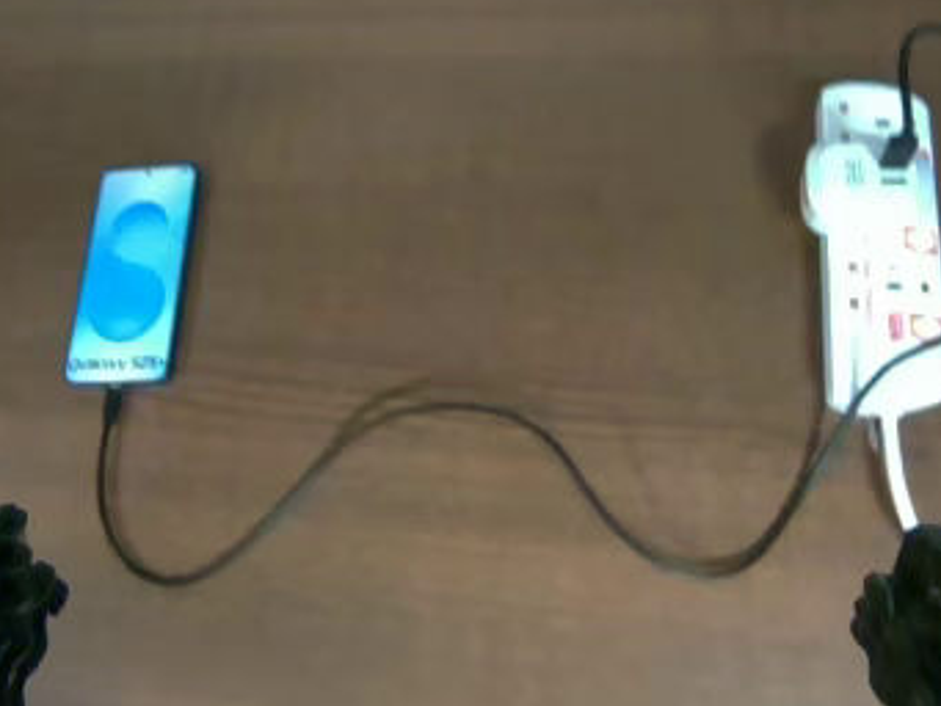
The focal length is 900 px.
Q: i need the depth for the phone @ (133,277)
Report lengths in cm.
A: 60.7cm
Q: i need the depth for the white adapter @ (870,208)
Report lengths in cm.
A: 50.6cm
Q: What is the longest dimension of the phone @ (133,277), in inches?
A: 6.1in
